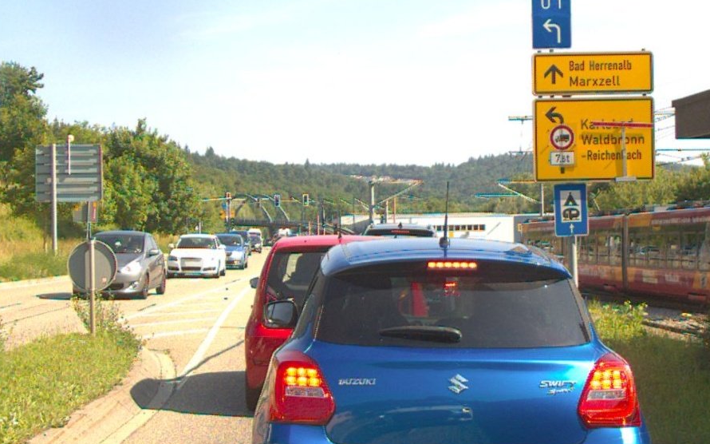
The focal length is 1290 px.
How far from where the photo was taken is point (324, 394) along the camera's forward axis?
5286 mm

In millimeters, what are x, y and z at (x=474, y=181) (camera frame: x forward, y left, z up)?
(19581, -1804, 582)

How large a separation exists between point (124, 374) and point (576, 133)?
9.41m

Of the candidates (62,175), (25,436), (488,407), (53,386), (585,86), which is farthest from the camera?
(62,175)

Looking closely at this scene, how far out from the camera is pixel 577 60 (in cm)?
1927

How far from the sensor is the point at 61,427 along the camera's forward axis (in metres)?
9.12

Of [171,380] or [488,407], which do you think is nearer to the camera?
[488,407]

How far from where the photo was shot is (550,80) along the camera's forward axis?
63.3 ft

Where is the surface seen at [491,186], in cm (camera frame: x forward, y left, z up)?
(1937, -204, 51)

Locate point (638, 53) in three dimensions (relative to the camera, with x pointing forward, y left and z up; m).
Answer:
(19.27, -4.23, 2.39)

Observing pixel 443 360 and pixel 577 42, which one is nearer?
pixel 443 360

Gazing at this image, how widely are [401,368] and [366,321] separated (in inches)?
50.3

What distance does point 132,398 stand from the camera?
11244 mm

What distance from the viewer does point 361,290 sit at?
5292 millimetres

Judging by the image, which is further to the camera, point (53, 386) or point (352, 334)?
point (53, 386)

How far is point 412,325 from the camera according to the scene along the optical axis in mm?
6497

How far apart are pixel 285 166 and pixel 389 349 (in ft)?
2.77

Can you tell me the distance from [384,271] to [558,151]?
14089mm

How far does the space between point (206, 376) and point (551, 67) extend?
8.15 m

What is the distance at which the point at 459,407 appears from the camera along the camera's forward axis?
205 inches

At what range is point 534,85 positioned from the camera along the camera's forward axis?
1932cm

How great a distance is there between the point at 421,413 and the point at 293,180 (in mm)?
1047

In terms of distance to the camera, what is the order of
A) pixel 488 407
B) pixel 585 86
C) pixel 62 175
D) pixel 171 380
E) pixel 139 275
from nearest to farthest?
pixel 488 407, pixel 171 380, pixel 585 86, pixel 139 275, pixel 62 175
